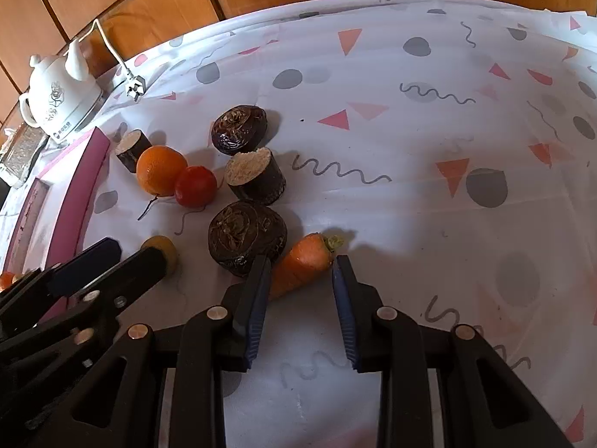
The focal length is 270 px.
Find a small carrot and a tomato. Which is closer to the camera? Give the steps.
Small carrot: at (310, 255), depth ~ 11.9 cm
Tomato: at (195, 185), depth ~ 16.6 cm
Depths: 11.9 < 16.6
Answer: small carrot
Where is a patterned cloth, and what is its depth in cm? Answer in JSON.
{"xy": [473, 142], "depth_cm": 15.8}
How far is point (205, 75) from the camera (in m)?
0.275
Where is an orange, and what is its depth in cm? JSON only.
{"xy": [159, 165], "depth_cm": 16.8}
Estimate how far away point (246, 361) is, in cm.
6.6
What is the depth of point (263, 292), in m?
0.099
